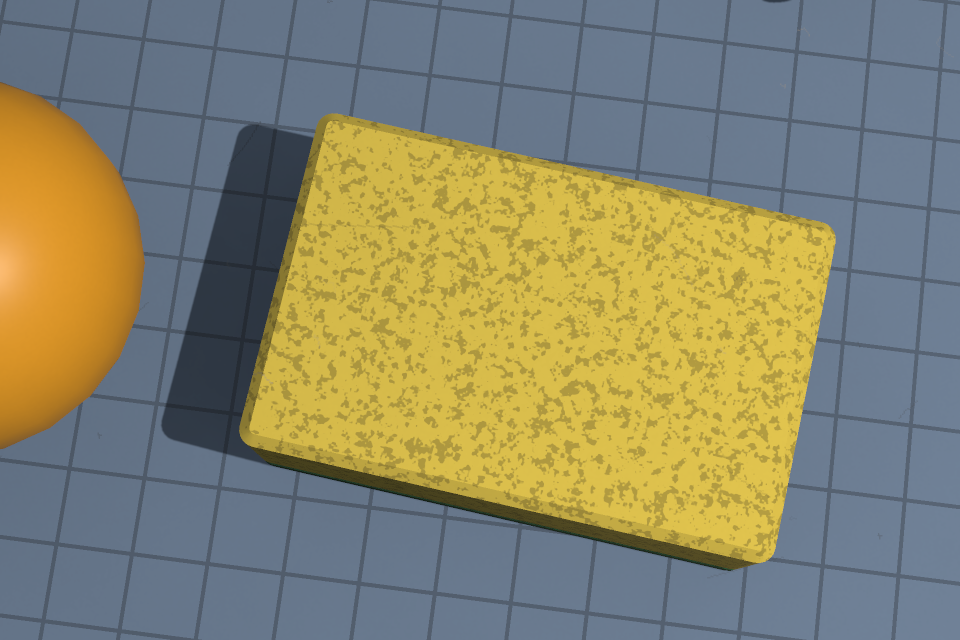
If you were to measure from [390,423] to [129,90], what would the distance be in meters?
0.098

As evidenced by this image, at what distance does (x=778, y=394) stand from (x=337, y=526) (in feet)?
0.294

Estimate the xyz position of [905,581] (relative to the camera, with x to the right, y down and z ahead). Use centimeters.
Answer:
(8.2, 5.0, 33.1)

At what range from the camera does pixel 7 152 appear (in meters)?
0.285

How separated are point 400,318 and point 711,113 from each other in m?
0.086

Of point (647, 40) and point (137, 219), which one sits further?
point (647, 40)

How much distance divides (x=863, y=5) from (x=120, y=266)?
0.160 metres

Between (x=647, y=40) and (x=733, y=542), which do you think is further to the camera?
(x=647, y=40)

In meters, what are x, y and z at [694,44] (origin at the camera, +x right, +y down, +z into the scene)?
(0.044, -0.056, 0.350)

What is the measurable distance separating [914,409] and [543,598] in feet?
0.267

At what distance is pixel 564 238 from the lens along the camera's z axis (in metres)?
0.304

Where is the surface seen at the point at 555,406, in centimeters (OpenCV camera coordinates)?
(1.3, 1.5, 29.9)

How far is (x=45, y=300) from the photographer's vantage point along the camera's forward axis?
28.5 cm

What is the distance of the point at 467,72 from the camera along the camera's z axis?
348 mm

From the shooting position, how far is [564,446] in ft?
0.977

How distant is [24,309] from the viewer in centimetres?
28.3

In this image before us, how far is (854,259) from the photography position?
1.122 feet

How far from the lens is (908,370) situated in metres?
0.338

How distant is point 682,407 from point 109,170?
109mm

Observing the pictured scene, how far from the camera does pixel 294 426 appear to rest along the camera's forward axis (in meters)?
0.298

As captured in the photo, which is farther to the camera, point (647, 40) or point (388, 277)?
point (647, 40)
